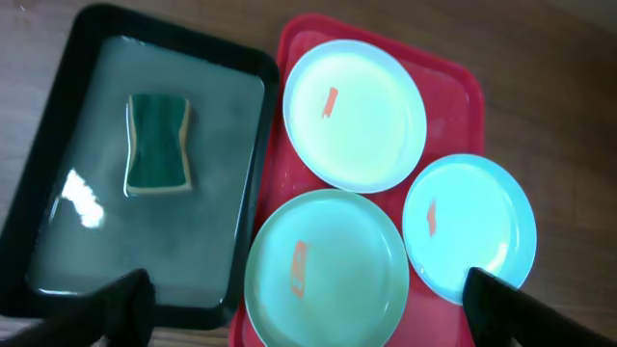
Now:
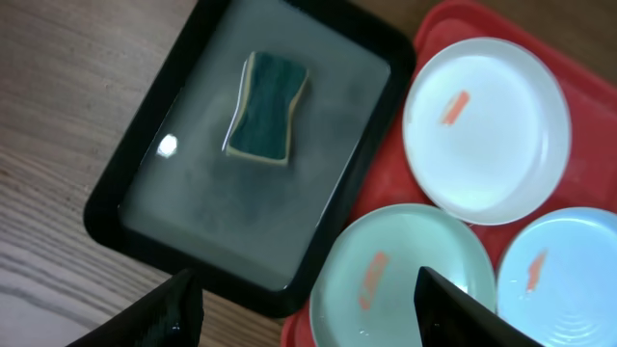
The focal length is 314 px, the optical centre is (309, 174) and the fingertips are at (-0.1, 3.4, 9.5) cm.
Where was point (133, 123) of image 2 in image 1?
[19, 190]
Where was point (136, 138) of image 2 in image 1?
[28, 203]
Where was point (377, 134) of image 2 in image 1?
[264, 139]
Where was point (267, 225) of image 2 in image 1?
[188, 248]
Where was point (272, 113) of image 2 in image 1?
[161, 145]
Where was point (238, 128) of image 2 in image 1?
[134, 168]
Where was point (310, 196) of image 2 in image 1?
[222, 210]
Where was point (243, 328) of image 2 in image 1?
out of view
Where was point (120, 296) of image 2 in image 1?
out of view
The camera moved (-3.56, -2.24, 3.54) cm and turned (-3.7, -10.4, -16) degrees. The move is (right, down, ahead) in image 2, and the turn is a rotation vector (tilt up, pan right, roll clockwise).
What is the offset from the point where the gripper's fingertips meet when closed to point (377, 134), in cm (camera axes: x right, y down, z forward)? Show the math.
Same point in image 1: (264, 139)
Lens distortion: small
Without the rotation = (264, 139) rotated by (3.7, 10.4, 16) degrees = (335, 116)
Parallax in x = 335 − 377 = -42 px
Pixels from centre = 335 − 309 = 26 px
Depth = (focal length × move right − pixels from centre × move ahead) / parallax = (314 × (-3.56) − 26 × 3.54) / (-42) = (-1117.84 − 92.04) / (-42) = -1209.88 / (-42) = 28.8 cm
Right of the camera = (x − centre x) × depth / focal length = (377 − 309) × 28.8 / 314 = 6.2 cm
Down from the camera = (y − centre y) × depth / focal length = (134 − 174) × 28.8 / 314 = -3.7 cm
From the fingertips = (right, down, depth) − fingertips = (6.2, -3.7, 28.8) − (-0.1, 3.4, 9.5) = (6.3, -7.1, 19.3) cm
Is that point where the fingertips would close? no
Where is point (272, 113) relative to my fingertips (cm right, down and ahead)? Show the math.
Same point in image 1: (161, 145)
Lens distortion: small
Without the rotation = (161, 145) rotated by (3.7, 10.4, 16) degrees = (239, 97)
Parallax in x = 239 − 272 = -33 px
Pixels from centre = 239 − 309 = -70 px
Depth = (focal length × move right − pixels from centre × move ahead) / parallax = (314 × (-3.56) − (-70) × 3.54) / (-33) = (-1117.84 − (-247.8)) / (-33) = -870.04 / (-33) = 26.4 cm
Right of the camera = (x − centre x) × depth / focal length = (272 − 309) × 26.4 / 314 = -3.1 cm
Down from the camera = (y − centre y) × depth / focal length = (113 − 174) × 26.4 / 314 = -5.1 cm
From the fingertips = (right, down, depth) − fingertips = (-3.1, -5.1, 26.4) − (-0.1, 3.4, 9.5) = (-3.0, -8.5, 16.9) cm
Is that point where the fingertips would close? no
